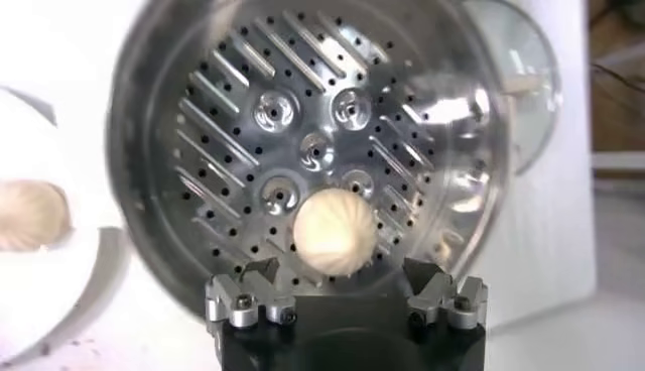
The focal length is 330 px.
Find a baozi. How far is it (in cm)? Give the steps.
Pixel: (335, 232)
Edge pixels: (316, 271), (355, 194)
Apparent span = √((355 − 316)² + (271 − 194)²) = 86 px
Physical span ≈ 7.2 cm
Depth = focal length × physical span ÷ apparent span = 330 × 7.2 ÷ 86 = 27.6 cm
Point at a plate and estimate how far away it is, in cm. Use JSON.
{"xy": [59, 291], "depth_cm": 35.7}
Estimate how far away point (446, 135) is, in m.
0.33
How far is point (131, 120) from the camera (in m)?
0.21
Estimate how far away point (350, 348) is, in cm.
12.7
